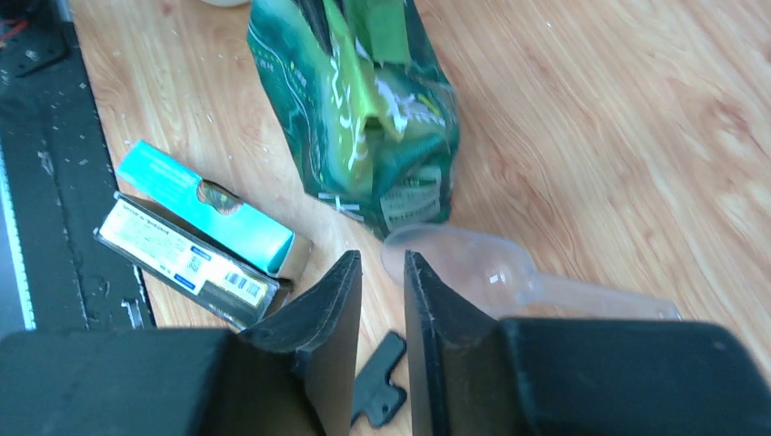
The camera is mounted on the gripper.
<question>would 4.3 cm of forward travel leave the gripper short of the translucent scoop
Write 1 for yes and 0 for no.</question>
<answer>1</answer>
<question>Looking at the gripper, is the translucent scoop off to its left or its right? Reply in plain English.</question>
<answer>Pretty sure it's right.</answer>
<question>How far does the hand need to go straight ahead to be even with the green bag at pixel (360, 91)? (in cm) Reply in plain English.</question>
<answer>Looks like 7.0 cm.</answer>
